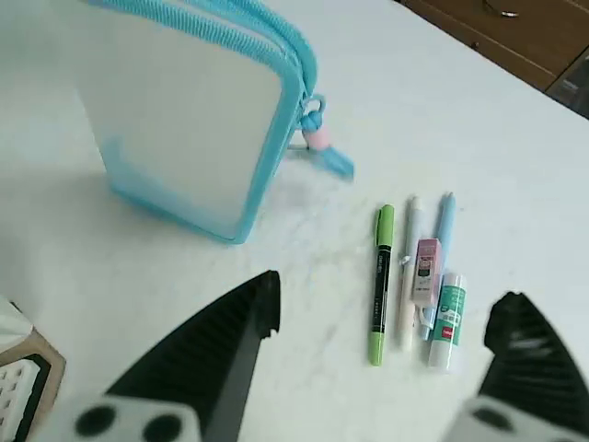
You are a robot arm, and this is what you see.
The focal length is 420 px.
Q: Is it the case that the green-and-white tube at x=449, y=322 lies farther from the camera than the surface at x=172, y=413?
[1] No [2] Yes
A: [2]
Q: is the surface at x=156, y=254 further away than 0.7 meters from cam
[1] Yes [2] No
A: [2]
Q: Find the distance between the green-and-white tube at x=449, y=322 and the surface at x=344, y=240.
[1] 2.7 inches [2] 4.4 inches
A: [2]
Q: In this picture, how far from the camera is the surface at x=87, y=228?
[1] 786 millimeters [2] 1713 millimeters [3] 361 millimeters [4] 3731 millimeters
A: [3]
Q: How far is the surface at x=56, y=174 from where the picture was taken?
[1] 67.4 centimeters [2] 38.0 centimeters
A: [2]
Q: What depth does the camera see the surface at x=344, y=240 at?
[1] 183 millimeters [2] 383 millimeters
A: [2]
